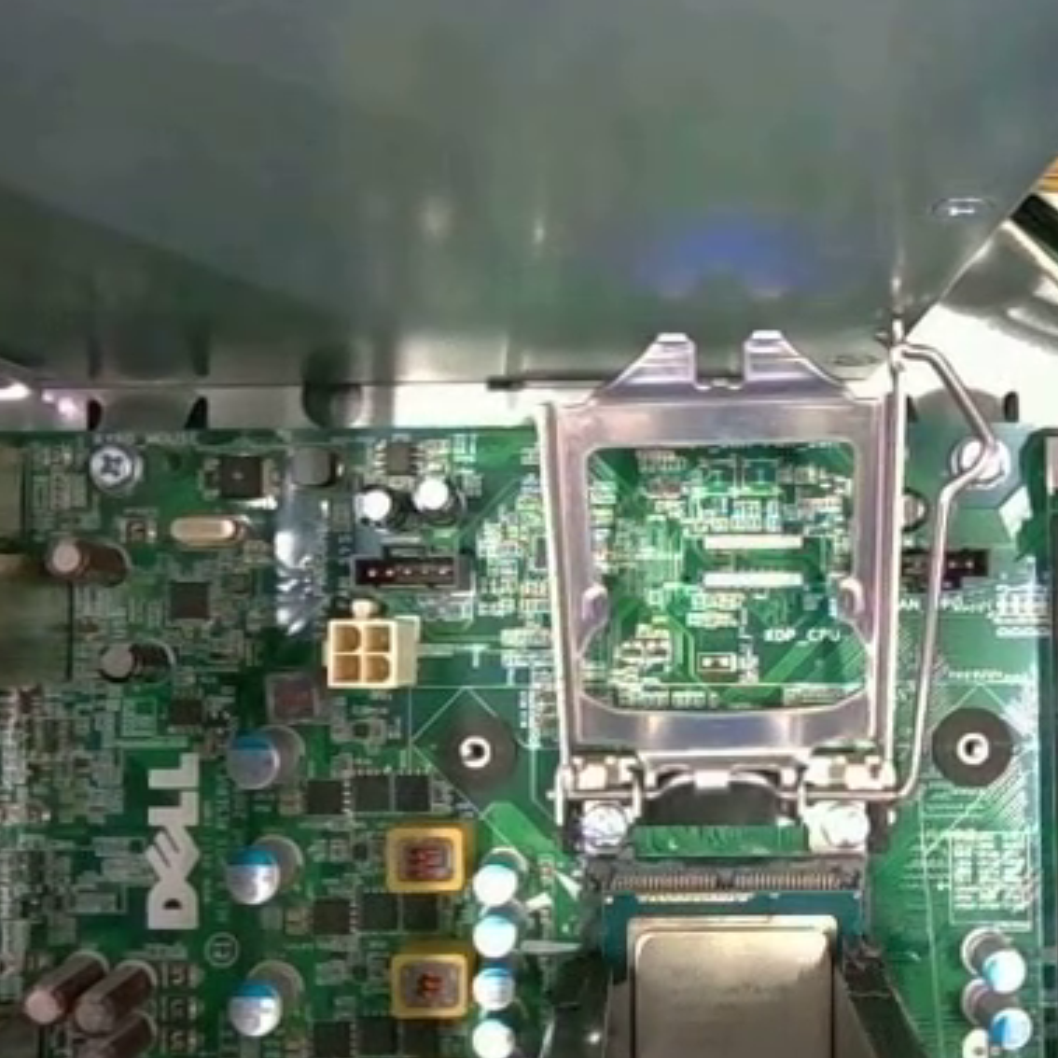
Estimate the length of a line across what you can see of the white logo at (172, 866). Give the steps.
Physical span: about 2.5 cm
Edges: (172, 768), (172, 930)
Span in the image = 930 - 768 = 162 px
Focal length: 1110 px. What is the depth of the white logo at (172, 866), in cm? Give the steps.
Distance from the camera = focal length * physical span / span in the image = 1110 * 2.5 / 162 = 17.1 cm
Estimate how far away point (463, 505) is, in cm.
17.0
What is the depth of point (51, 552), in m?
0.16
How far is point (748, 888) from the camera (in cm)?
16.0
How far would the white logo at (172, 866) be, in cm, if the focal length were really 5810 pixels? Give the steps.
Distance from the camera = focal length * physical span / span in the image = 5810 * 2.5 / 162 = 89.7 cm
